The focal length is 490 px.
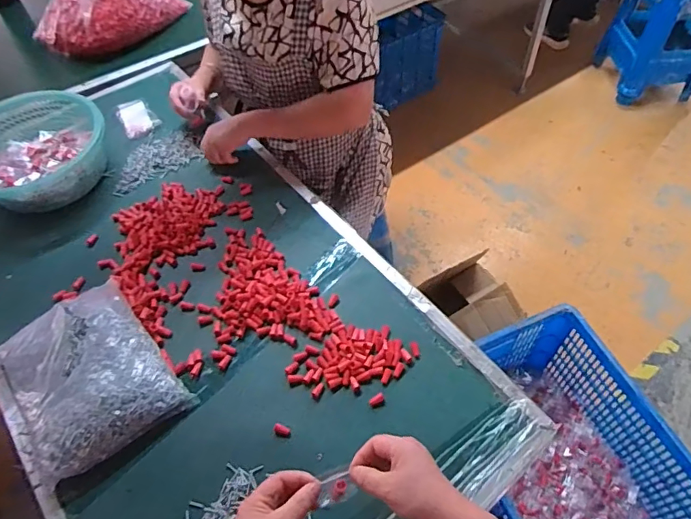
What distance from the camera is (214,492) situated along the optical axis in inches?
26.56

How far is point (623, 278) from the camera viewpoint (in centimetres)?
170.4

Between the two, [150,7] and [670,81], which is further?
[670,81]

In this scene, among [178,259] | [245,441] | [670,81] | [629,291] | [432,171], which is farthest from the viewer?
[670,81]

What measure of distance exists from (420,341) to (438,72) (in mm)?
1843

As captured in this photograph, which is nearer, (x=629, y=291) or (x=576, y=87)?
(x=629, y=291)

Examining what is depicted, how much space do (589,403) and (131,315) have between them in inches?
46.08

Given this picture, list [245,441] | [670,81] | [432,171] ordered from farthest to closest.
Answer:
[670,81]
[432,171]
[245,441]

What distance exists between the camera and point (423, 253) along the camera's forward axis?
1.813 m

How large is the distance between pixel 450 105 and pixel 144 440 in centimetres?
206.0

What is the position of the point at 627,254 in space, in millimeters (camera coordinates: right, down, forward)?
(1055, -19, 1756)

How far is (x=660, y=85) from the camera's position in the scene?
7.184ft

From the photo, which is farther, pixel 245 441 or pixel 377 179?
pixel 377 179

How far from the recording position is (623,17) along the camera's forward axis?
2187 millimetres

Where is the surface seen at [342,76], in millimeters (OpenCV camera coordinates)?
(-5, -349, 938)

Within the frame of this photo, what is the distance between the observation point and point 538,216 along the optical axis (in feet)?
6.207

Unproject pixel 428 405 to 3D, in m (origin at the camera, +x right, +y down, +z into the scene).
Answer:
(0.126, 0.218, 0.727)

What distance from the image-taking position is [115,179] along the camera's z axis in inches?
40.76

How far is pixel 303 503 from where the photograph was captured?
1.646 feet

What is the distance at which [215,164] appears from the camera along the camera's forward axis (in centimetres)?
103.6

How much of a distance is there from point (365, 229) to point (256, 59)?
0.468 metres

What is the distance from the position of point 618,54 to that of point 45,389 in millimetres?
2507

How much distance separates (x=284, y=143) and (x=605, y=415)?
1084mm
